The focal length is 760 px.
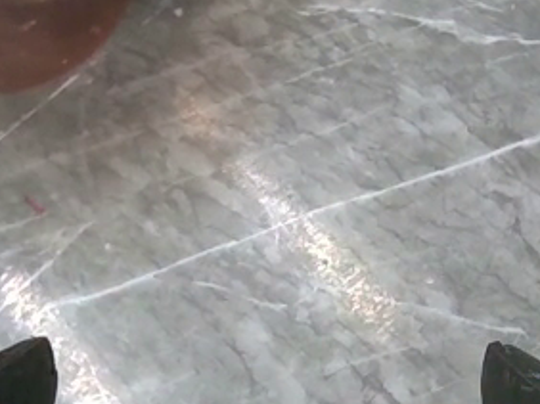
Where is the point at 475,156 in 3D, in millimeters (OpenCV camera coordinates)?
(97, -21, 357)

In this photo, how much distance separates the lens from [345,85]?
1.262 ft

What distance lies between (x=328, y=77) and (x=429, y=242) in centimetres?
10.2

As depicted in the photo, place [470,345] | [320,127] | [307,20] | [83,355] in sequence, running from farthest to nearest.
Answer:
[307,20] > [320,127] > [83,355] > [470,345]

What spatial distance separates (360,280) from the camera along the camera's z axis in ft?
1.128

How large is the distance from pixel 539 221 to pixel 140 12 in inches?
9.45

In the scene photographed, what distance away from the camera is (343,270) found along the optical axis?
34.7 centimetres

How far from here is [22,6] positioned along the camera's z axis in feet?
1.347

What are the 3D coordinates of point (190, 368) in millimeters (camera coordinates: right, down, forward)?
(-37, 77, 343)

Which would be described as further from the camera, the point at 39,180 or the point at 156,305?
the point at 39,180

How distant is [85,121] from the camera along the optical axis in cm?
40.6

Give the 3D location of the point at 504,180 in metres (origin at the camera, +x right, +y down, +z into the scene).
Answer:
(0.109, -0.010, 0.349)

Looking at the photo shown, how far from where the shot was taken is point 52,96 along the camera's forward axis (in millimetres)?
416

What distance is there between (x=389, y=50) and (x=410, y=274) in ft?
0.391

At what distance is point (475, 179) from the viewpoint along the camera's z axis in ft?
1.156

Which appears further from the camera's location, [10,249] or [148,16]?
[148,16]

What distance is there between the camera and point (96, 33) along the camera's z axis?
0.422m

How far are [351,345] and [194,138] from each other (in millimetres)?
134

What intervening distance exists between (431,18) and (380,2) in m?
0.029

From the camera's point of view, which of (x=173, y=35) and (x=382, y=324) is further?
(x=173, y=35)

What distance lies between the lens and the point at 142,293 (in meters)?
0.362

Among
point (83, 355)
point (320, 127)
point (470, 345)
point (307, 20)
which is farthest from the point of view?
point (307, 20)

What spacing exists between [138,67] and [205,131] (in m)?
0.056
